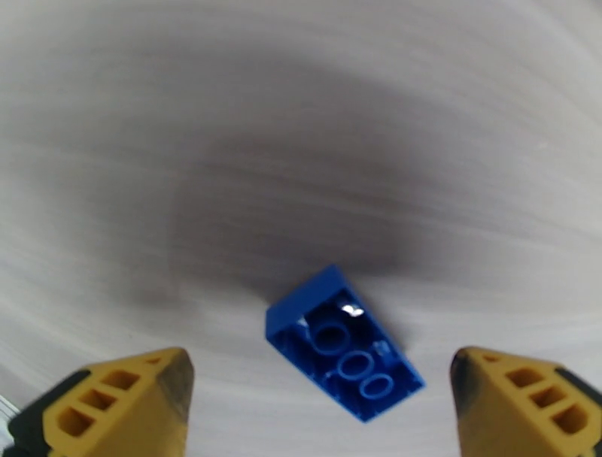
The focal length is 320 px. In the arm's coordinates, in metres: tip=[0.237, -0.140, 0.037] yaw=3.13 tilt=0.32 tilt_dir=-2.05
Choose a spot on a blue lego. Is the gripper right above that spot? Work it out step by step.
Blue lego: at (323, 327)
Going straight down, the gripper lands at: (317, 353)
Error right in the image: about 0.002 m
Error up in the image: about 0.012 m
Image right, in the arm's axes = (cos(yaw), sin(yaw)) = (cos(3.13), sin(3.13)) = (-1.000, 0.012)
Image up, in the arm's axes = (-sin(yaw), cos(yaw)) = (-0.012, -1.000)
Move = error right * image right + error up * image up = 0.002 * (-1.000, 0.012) + 0.012 * (-0.012, -1.000) = (-0.002, -0.012) m
Target = tip + move = (0.237, -0.140) + (-0.002, -0.012) = (0.235, -0.152) m
Length of the move = sqrt((-0.002)^2 + (-0.012)^2) = 0.012 m
Lined up (within 0.02 m)? 0.012 < 0.02, so yes
